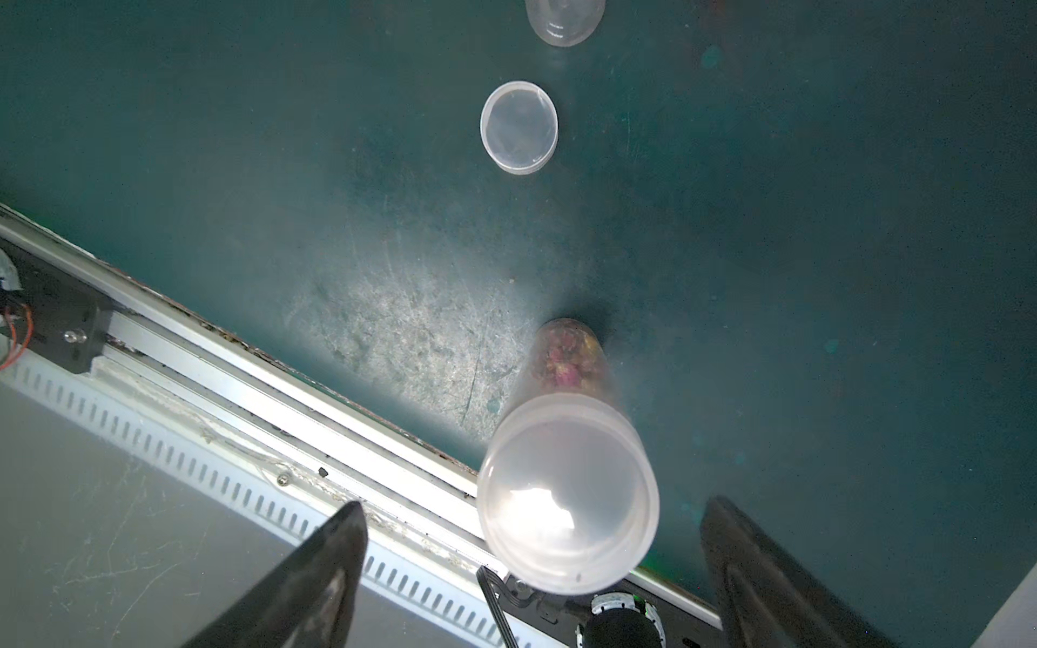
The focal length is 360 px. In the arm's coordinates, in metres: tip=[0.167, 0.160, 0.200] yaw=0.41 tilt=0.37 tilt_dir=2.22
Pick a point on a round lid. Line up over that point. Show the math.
Round lid: pixel (520, 117)
Where the gripper would land: (538, 485)
Gap right in the image ≈ -0.028 m
Gap up in the image ≈ 0.165 m
Image right, in the arm's axes = (cos(yaw), sin(yaw)) = (cos(0.41), sin(0.41)) = (0.917, 0.399)
Image up, in the arm's axes = (-sin(yaw), cos(yaw)) = (-0.399, 0.917)
Move = gap right · image right + gap up · image up = -0.028 · (0.917, 0.399) + 0.165 · (-0.399, 0.917) = (-0.092, 0.140) m
New position = tip + move = (0.167, 0.160) + (-0.092, 0.140) = (0.075, 0.300) m
Length of the move = √((-0.092)² + 0.140²) = 0.168 m
Already lined up (within 0.02 m)? 0.168 ≥ 0.02, so no
